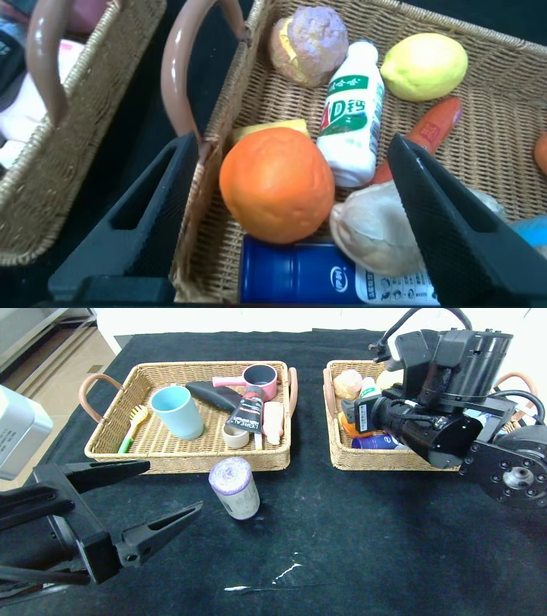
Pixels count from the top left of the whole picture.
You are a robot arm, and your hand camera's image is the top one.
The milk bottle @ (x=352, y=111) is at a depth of 23.0 cm.
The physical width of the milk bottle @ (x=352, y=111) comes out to 4.8 cm.
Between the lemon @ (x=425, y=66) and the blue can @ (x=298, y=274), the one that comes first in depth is the blue can.
